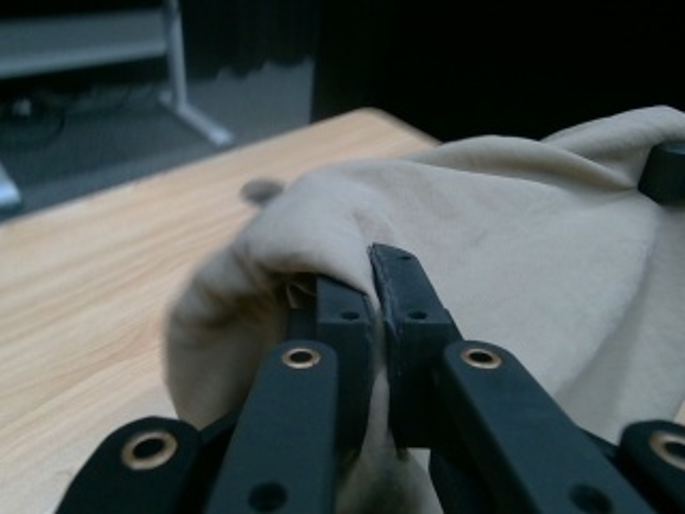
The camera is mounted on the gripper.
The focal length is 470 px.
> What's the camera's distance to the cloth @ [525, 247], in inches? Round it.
7 inches
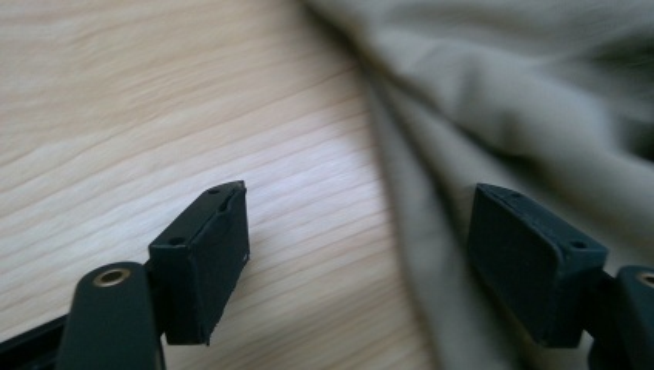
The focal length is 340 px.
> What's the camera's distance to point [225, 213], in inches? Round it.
3 inches
